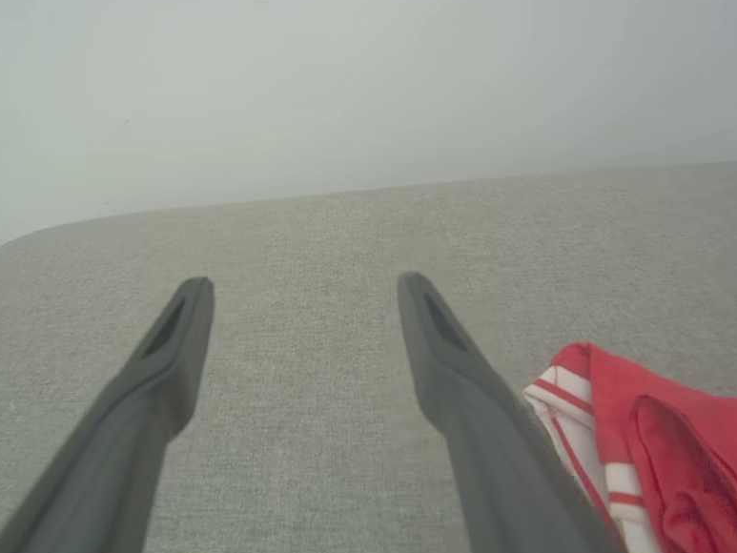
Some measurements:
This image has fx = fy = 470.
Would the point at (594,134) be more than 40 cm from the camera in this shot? yes
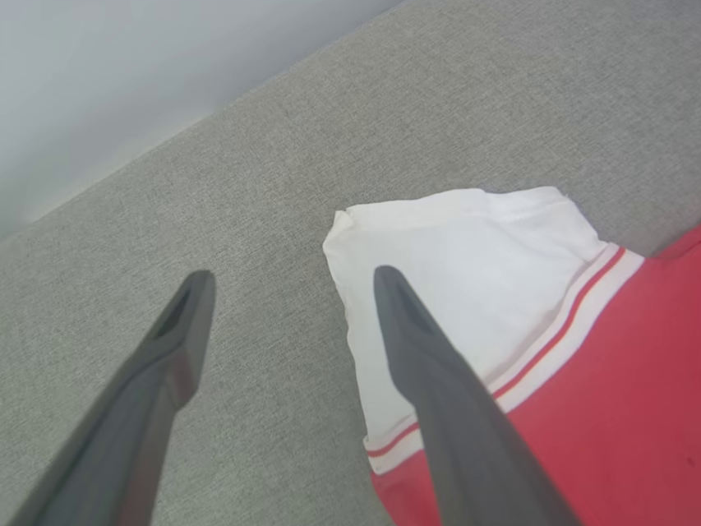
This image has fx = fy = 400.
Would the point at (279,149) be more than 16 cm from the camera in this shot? yes
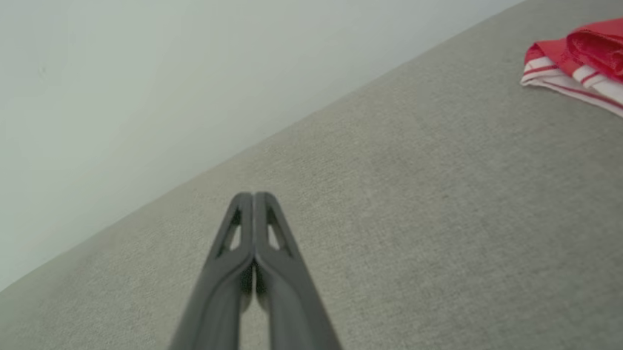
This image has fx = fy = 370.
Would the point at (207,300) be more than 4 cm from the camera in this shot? yes
